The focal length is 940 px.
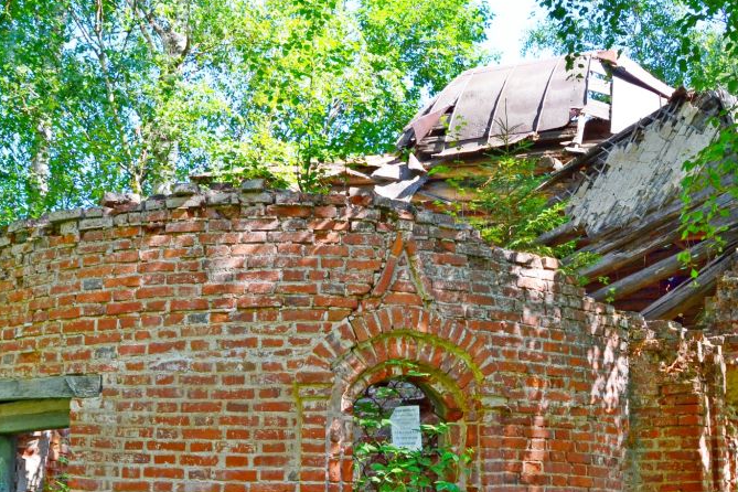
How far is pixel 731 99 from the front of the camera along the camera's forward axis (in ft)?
39.3

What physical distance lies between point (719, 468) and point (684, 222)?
96.8 inches

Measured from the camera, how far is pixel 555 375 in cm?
705

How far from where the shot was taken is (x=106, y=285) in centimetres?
651

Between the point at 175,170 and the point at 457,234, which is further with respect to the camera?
the point at 175,170

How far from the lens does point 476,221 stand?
10191 millimetres

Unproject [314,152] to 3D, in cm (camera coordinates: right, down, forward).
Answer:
(-102, -175, 1769)

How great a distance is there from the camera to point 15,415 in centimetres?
699

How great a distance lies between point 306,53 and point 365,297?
1290cm

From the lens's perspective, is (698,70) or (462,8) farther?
(462,8)

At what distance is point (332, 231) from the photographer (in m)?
6.46

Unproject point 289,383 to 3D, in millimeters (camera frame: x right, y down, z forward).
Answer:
(-525, 908, 6159)

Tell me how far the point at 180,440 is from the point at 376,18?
17.8 meters

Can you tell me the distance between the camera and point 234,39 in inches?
720

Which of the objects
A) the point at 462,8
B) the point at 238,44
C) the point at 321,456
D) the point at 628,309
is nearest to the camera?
the point at 321,456

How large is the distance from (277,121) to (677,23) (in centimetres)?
1169

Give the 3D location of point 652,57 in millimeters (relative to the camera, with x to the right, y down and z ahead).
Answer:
(7699, -5101, 25582)

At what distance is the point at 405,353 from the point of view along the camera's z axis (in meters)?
6.49

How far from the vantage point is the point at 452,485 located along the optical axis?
20.8ft

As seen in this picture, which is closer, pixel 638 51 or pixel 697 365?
pixel 697 365

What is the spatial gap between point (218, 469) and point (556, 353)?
2.70 m

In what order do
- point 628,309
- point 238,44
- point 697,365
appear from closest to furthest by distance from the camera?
point 697,365 < point 628,309 < point 238,44

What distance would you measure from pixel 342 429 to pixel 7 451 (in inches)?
113
